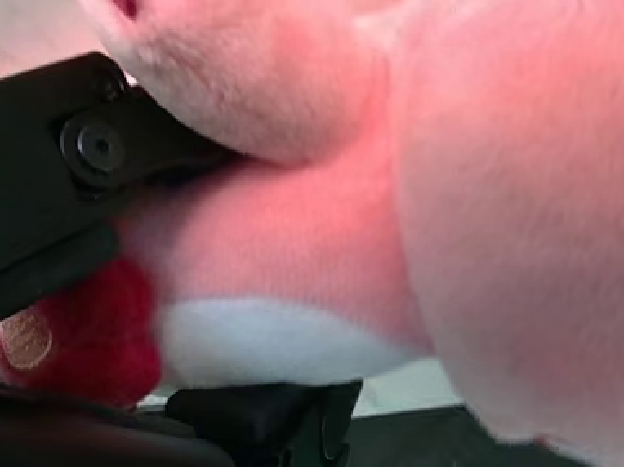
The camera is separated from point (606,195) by 64 millimeters.
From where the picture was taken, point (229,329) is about 88 millimeters away.
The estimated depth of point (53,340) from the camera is 87 millimeters.
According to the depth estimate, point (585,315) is 70 millimeters from the camera.
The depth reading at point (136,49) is 76 millimeters.
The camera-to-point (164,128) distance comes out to 85 millimeters.
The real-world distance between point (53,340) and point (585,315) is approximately 68 millimeters.
